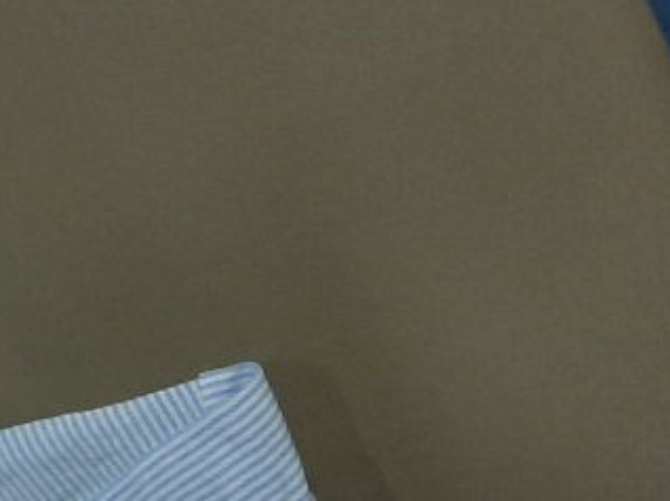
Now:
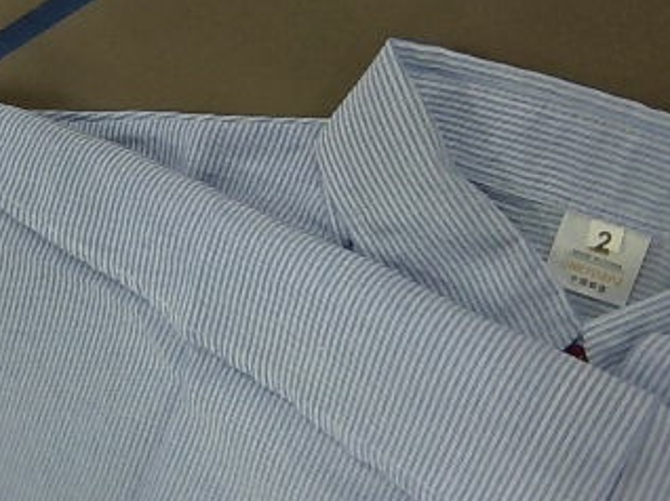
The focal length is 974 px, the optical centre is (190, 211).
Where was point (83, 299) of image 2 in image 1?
out of view
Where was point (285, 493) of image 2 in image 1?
out of view
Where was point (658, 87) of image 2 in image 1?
out of view
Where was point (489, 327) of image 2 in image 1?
out of view
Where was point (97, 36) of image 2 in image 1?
out of view
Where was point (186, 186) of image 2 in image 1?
out of view
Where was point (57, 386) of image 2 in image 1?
out of view
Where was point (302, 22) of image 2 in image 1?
out of view
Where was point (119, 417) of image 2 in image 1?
out of view
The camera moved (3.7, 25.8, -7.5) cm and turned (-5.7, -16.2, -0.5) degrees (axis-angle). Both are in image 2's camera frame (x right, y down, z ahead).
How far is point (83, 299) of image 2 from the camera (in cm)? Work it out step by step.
Match in image 1: out of view, so can't triangulate
Depth ~ 35.7 cm
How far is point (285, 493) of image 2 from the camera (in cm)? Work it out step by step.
Match in image 1: out of view, so can't triangulate
Depth ~ 32.4 cm
